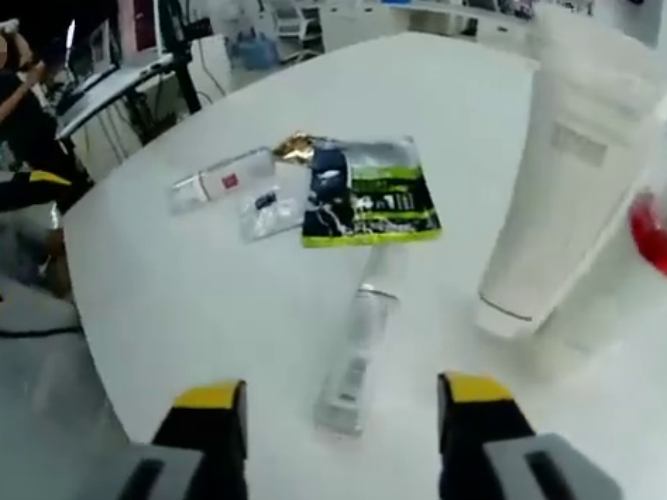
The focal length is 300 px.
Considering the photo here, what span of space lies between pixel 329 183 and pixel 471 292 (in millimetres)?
167

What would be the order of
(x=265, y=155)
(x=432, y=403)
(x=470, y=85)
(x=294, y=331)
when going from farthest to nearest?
(x=470, y=85) → (x=265, y=155) → (x=294, y=331) → (x=432, y=403)

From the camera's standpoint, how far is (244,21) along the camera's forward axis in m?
2.947

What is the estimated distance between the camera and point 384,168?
0.291 meters

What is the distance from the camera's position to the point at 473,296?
194mm

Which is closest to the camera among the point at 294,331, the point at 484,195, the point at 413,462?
the point at 413,462

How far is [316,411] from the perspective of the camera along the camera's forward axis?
140mm

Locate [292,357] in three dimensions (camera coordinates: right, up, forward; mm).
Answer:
(-27, -70, 184)

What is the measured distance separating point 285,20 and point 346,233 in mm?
3547

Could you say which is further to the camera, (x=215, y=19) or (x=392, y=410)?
(x=215, y=19)

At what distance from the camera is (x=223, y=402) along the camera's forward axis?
8.7 centimetres

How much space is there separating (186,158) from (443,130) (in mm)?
354

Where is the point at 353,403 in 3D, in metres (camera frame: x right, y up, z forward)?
(0.009, -0.077, 0.134)

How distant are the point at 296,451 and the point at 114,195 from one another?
426mm

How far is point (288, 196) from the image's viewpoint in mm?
284

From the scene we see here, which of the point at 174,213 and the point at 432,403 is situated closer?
the point at 432,403

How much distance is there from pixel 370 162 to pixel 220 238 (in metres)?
0.169

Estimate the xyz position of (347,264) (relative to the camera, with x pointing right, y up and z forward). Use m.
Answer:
(0.011, -0.011, 0.226)

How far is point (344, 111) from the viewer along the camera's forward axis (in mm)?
394

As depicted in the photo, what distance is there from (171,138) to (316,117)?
26.4 centimetres

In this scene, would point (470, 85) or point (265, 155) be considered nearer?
point (265, 155)

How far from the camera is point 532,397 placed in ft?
0.460

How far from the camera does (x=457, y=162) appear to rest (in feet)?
0.957
